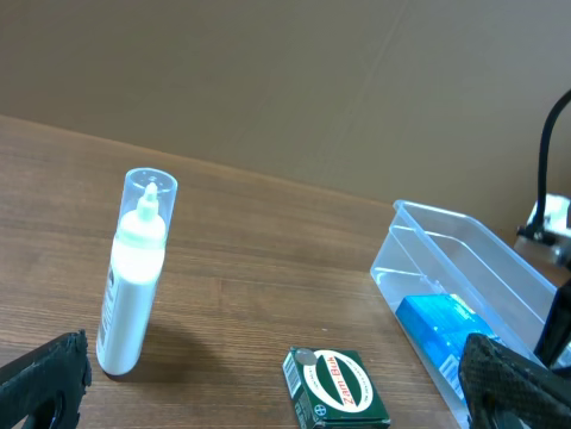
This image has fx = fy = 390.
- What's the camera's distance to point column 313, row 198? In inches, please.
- About 24.7 in.
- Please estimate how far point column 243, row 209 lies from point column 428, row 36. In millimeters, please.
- About 369 mm.
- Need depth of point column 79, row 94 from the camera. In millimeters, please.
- About 522 mm.
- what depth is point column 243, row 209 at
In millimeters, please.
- About 520 mm.
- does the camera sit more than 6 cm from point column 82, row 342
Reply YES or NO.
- YES.
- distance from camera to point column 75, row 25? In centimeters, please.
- About 47.8 cm.
